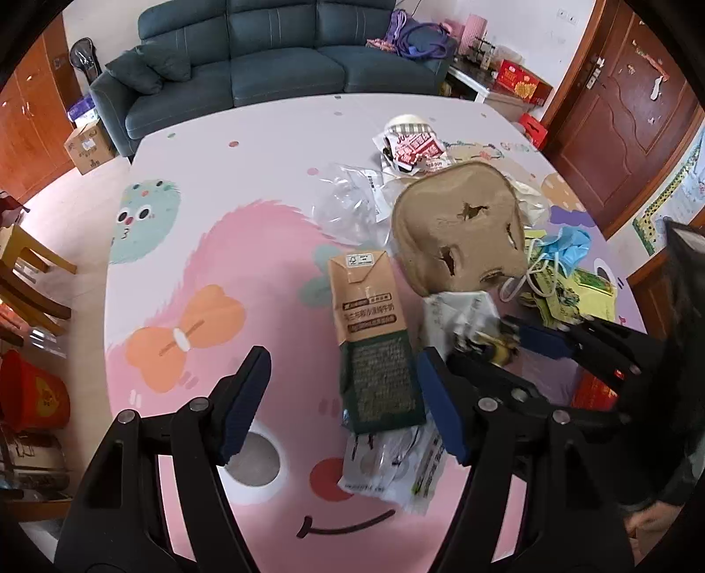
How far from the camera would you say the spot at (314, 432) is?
0.144 meters
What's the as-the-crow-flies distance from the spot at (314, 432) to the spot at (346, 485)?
0.040 meters
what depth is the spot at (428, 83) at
1.203 meters
